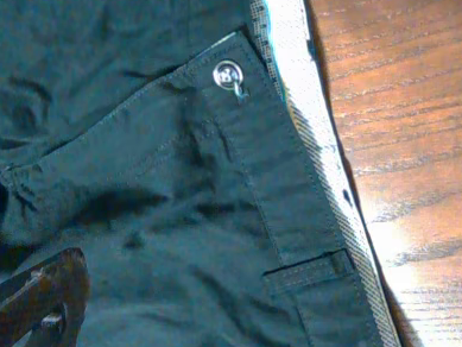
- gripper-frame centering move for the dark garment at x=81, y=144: left by 121 millimeters; down by 32 millimeters
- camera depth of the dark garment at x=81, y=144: 240 millimeters
